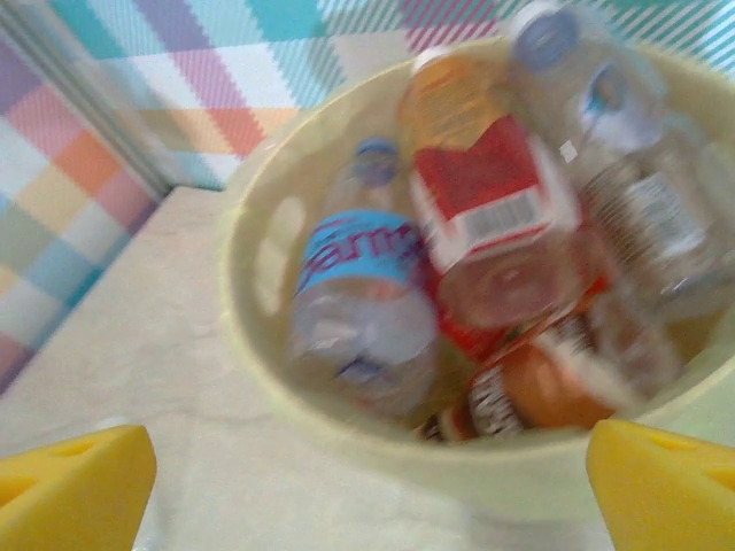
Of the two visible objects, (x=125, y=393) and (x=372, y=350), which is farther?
(x=125, y=393)

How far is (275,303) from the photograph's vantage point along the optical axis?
0.898 ft

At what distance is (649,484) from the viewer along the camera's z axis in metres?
0.075

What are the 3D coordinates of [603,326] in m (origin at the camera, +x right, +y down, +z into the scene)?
(0.097, 0.020, 0.180)

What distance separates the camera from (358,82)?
1.003ft

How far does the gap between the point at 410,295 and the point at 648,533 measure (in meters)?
0.133

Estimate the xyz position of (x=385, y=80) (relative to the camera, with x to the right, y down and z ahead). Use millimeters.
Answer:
(16, -133, 304)

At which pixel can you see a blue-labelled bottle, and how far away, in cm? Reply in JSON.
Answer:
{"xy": [356, 287], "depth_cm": 19.8}

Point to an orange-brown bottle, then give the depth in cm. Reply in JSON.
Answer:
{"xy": [533, 396], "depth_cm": 19.3}

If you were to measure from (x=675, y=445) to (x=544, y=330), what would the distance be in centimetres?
12.4

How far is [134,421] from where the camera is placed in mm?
580

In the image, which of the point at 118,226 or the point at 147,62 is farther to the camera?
the point at 118,226

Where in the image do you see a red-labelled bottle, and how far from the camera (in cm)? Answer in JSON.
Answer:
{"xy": [482, 207], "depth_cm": 18.4}

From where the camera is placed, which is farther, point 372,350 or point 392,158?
point 392,158

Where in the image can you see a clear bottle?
(598,126)

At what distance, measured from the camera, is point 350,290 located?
197 mm

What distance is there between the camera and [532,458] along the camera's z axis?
14.0 cm

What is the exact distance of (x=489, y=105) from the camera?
0.215m

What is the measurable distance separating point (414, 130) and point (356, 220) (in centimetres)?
5.7

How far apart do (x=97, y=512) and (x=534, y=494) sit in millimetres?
128

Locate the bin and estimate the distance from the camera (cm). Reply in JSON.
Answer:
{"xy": [247, 251], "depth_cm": 26.5}

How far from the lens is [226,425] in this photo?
0.534 m
